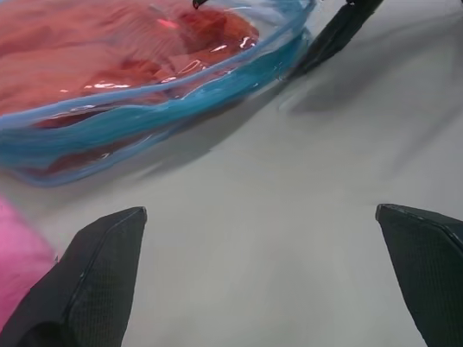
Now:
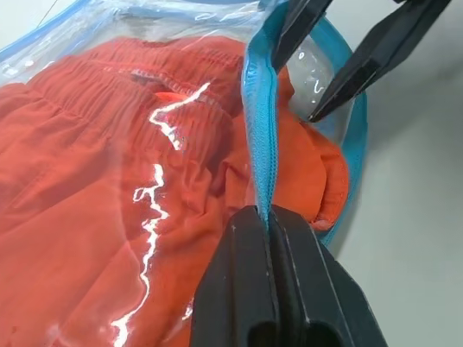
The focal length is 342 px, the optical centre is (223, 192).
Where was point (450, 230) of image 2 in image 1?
[336, 131]
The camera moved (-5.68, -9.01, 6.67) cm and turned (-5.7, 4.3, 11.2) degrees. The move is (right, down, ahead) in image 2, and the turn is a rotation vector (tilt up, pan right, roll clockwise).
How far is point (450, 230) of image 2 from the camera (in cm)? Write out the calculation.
In image 1: (336, 131)
Lens distortion: small
With the camera's turn undone = (336, 131) rotated by (5.7, -4.3, -11.2) degrees = (294, 78)
Parallax in x = 294 - 450 = -156 px
Pixels from centre = 294 - 223 = 71 px
Depth = (focal length · move right - pixels from centre · move ahead) / parallax = (342 · (-5.68) - 71 · 6.67) / (-156) = (-1942.56 - 473.57) / (-156) = -2416.13 / (-156) = 15.5 cm
